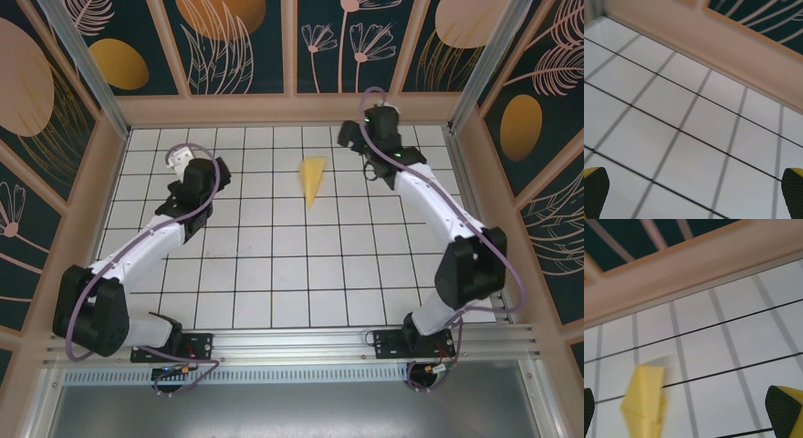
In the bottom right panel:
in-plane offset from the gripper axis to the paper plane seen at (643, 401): 6.2 cm to the left, then 19.5 cm down.
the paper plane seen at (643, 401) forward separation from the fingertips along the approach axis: 17.1 cm.
